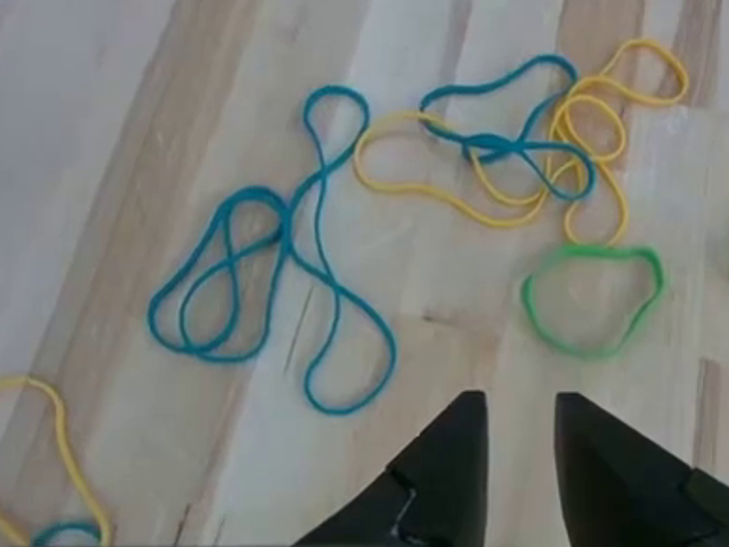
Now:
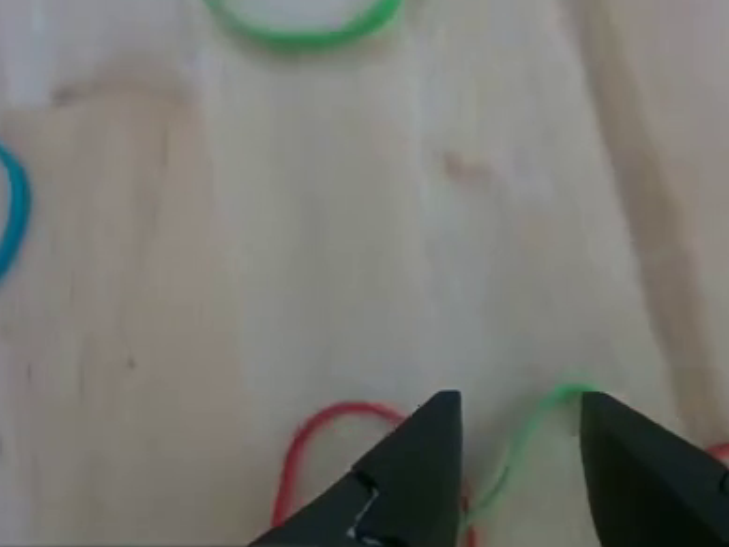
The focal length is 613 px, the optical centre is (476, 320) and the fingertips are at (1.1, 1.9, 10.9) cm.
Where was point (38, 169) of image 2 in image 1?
[403, 352]
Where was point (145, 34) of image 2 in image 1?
[483, 300]
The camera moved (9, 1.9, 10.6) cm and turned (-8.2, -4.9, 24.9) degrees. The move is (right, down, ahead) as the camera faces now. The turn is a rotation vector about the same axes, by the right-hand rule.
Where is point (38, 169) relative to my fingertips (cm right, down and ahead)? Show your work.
In image 1: (403, 352)
Lens distortion: small
With the camera's turn undone = (403, 352) rotated by (8.2, 4.9, -24.9) degrees = (456, 283)
Shift in x = 456 - 38 = 418 px
Pixels from centre = 456 - 476 = -20 px
Depth = (focal length · move right - pixels from centre · move ahead) / shift = (613 · 9 - (-20) · 10.6) / 418 = (5517 - (-212)) / 418 = 5729 / 418 = 13.7 cm
Right of the camera = (x - centre x) · depth / focal length = (38 - 476) · 13.7 / 613 = -9.8 cm
Down from the camera = (y - centre y) · depth / focal length = (169 - 320) · 13.7 / 613 = -3.4 cm
From the fingertips = (right, down, depth) - fingertips = (-9.8, -3.4, 13.7) - (1.1, 1.9, 10.9) = (-10.9, -5.3, 2.8) cm
Is that point where the fingertips would close? no
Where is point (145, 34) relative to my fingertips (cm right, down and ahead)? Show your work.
In image 1: (483, 300)
Lens distortion: small
With the camera's turn undone = (483, 300) rotated by (8.2, 4.9, -24.9) degrees = (506, 201)
Shift in x = 506 - 145 = 361 px
Pixels from centre = 506 - 476 = 30 px
Depth = (focal length · move right - pixels from centre · move ahead) / shift = (613 · 9 - 30 · 10.6) / 361 = (5517 - 318) / 361 = 5199 / 361 = 14.4 cm
Right of the camera = (x - centre x) · depth / focal length = (145 - 476) · 14.4 / 613 = -7.8 cm
Down from the camera = (y - centre y) · depth / focal length = (34 - 320) · 14.4 / 613 = -6.7 cm
From the fingertips = (right, down, depth) - fingertips = (-7.8, -6.7, 14.4) - (1.1, 1.9, 10.9) = (-8.9, -8.6, 3.5) cm
Is that point where the fingertips would close? no
